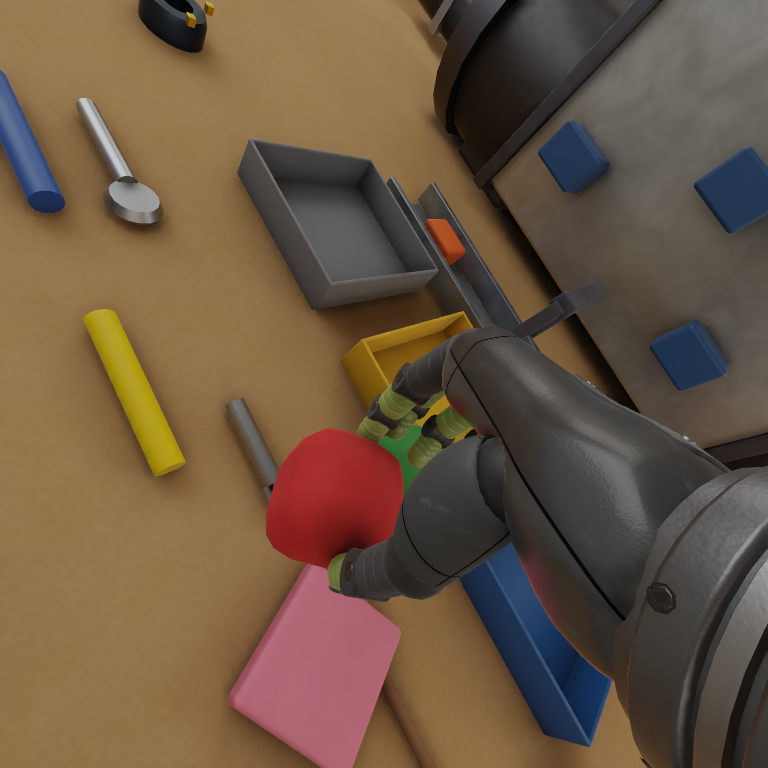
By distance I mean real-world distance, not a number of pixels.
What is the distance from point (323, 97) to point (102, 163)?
1.302 ft

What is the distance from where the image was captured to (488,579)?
0.336m

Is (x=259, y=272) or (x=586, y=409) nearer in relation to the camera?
(x=586, y=409)

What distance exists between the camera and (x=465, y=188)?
766mm

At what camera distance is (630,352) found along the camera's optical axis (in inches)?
25.04

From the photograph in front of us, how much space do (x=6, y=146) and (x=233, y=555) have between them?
1.106ft

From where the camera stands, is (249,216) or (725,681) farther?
(249,216)

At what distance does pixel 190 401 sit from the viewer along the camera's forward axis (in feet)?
0.961

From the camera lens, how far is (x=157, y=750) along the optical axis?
207 mm

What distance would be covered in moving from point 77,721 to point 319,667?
0.416 ft

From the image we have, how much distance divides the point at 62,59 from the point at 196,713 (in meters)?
0.544

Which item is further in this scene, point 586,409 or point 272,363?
point 272,363

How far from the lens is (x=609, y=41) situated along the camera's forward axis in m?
0.539

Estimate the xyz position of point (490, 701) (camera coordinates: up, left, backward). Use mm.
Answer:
(-271, -91, -329)

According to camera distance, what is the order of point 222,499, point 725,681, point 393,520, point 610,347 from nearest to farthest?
point 725,681
point 393,520
point 222,499
point 610,347

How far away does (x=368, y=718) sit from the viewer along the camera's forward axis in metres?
0.254

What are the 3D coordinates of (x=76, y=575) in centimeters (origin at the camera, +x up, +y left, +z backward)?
(-10.8, 17.4, -21.7)

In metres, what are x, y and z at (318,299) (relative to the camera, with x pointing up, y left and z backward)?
(0.085, 0.066, -0.387)

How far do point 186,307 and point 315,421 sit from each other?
0.475 feet

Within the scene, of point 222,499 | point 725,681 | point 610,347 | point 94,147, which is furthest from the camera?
point 610,347

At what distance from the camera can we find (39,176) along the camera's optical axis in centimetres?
27.8

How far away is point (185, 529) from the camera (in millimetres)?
256

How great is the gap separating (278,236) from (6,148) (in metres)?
0.206
